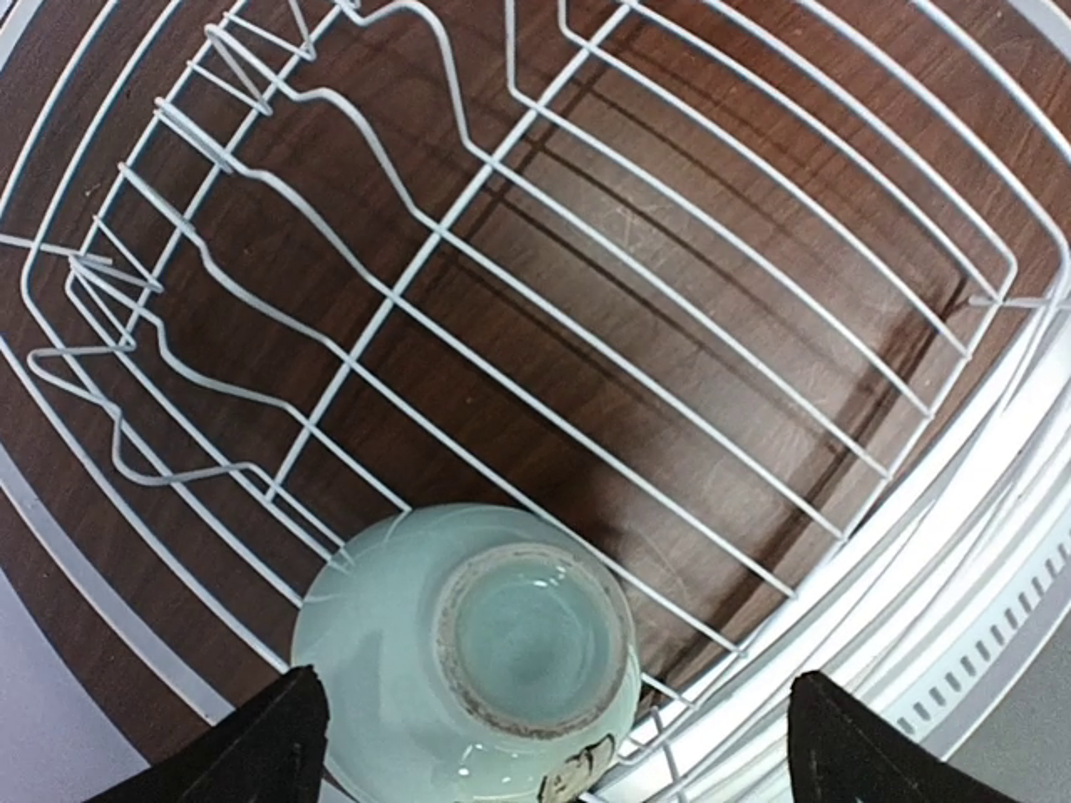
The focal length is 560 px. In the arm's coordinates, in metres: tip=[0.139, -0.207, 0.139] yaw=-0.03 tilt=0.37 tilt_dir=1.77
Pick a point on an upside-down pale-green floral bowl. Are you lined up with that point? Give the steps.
Upside-down pale-green floral bowl: pixel (471, 661)
Going straight down, the gripper lands at: (571, 619)
Error right in the picture ≈ -0.023 m
Error up in the picture ≈ -0.006 m
Picture right, in the arm's axes = (cos(yaw), sin(yaw)) = (cos(-0.03), sin(-0.03)) = (1.000, -0.030)
Picture up, in the arm's axes = (-sin(yaw), cos(yaw)) = (0.030, 1.000)
Move = error right × picture right + error up × picture up = -0.023 × (1.000, -0.030) + (-0.006) × (0.030, 1.000) = (-0.023, -0.005) m
New position = tip + move = (0.139, -0.207) + (-0.023, -0.005) = (0.116, -0.212) m
Length of the move = √((-0.023)² + (-0.005)²) = 0.024 m
Lined up (within 0.02 m)? 0.024 ≥ 0.02, so no
